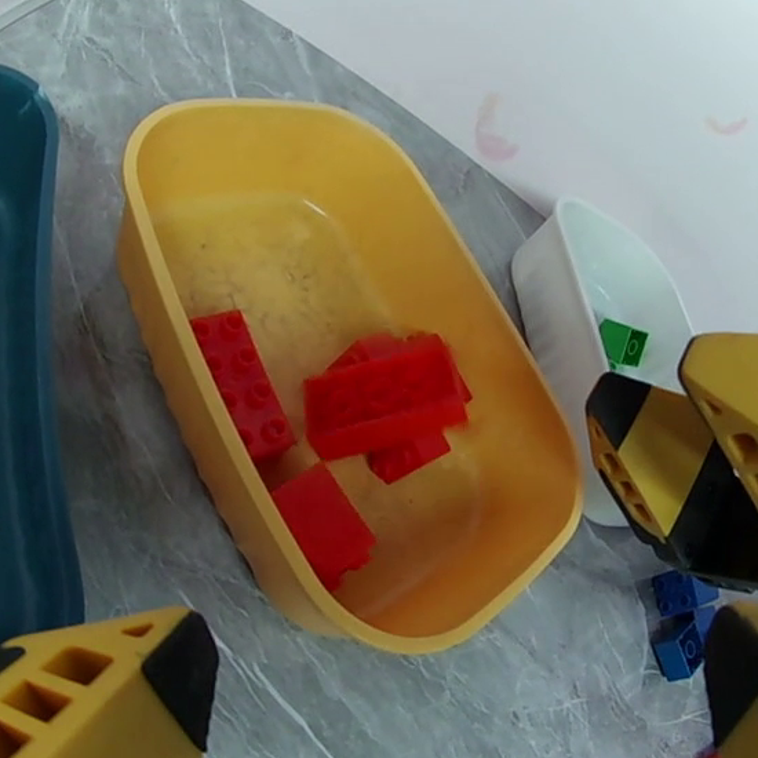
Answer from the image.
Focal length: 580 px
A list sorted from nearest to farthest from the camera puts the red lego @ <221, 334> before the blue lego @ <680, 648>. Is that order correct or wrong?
Correct.
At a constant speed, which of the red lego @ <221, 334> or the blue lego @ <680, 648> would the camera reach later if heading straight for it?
The blue lego.
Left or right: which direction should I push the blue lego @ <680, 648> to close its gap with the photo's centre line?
Left.
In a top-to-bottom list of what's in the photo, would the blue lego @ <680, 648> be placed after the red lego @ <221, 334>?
Yes.
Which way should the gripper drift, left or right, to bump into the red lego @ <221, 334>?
Left.
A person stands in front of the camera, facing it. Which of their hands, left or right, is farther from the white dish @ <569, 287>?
Right.
